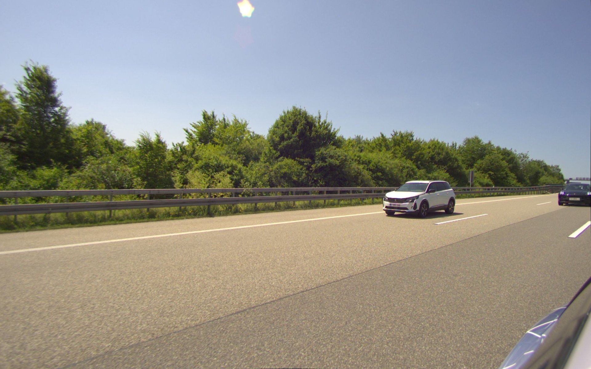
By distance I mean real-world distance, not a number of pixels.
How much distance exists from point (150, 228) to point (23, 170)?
1092 centimetres

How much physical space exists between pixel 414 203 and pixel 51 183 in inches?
621

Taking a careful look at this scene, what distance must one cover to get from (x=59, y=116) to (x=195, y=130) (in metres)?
11.7

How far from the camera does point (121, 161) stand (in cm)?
1854

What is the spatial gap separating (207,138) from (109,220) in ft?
52.7

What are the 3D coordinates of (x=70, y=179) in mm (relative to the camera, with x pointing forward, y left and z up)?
(14083, 10176, 86)

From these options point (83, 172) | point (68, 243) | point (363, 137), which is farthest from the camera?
point (363, 137)

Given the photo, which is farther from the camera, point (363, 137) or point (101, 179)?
point (363, 137)

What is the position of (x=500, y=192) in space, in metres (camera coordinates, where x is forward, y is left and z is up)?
(41.92, -28.66, -1.45)

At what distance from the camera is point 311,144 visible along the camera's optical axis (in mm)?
24811

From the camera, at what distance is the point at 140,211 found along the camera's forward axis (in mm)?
12361

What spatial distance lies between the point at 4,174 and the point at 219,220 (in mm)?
9341

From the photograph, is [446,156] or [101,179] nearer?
[101,179]

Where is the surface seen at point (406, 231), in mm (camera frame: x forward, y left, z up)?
(9365, -3514, -1493)

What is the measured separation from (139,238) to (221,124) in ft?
64.1

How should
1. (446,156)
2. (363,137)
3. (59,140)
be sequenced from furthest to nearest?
(363,137) → (446,156) → (59,140)

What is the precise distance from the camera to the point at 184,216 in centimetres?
1258

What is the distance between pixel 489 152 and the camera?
1996 inches

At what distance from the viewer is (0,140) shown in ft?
49.6

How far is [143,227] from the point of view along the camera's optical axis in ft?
33.1

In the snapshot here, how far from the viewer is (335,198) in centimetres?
1940

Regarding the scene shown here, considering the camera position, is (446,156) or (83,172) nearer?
(83,172)

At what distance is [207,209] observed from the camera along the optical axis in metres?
13.7
